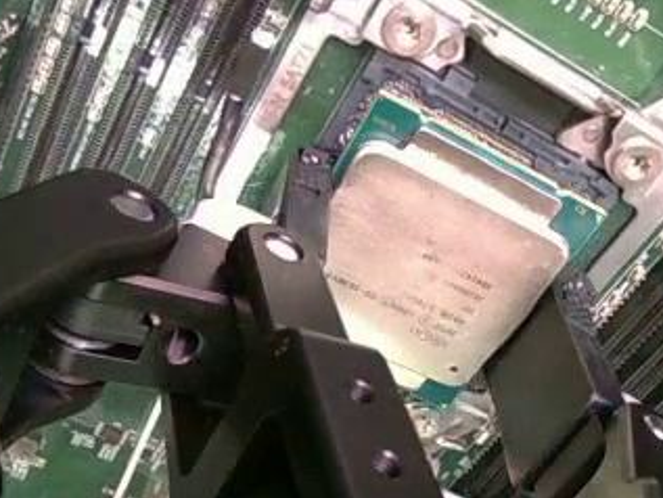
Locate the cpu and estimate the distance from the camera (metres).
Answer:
(465, 247), 0.145 metres

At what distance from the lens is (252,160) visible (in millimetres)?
150

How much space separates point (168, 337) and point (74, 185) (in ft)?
0.075

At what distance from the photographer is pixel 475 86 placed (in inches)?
5.58

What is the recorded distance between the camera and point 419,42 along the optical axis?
13.3 cm

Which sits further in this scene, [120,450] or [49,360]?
[120,450]

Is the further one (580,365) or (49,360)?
(580,365)

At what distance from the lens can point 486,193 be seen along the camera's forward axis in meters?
0.144

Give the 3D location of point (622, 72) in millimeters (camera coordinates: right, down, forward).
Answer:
(49, -30, 139)

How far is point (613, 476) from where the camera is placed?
0.361 feet

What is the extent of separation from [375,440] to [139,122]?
0.282 ft

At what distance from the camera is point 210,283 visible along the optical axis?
11.1cm

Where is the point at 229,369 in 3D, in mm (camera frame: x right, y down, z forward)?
(-13, 16, 110)

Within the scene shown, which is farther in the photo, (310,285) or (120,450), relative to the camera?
(120,450)

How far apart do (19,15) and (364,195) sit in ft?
0.200

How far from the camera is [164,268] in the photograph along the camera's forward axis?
110 millimetres

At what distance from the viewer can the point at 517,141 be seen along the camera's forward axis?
0.471 feet

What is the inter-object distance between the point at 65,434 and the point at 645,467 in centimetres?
13.3
